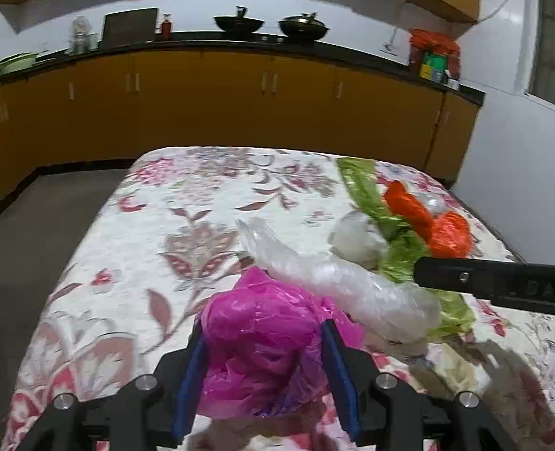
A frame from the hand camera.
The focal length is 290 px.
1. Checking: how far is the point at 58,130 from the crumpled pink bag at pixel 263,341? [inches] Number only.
76.9
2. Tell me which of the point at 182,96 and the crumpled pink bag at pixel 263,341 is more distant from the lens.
point at 182,96
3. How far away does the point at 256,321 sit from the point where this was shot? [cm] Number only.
10.2
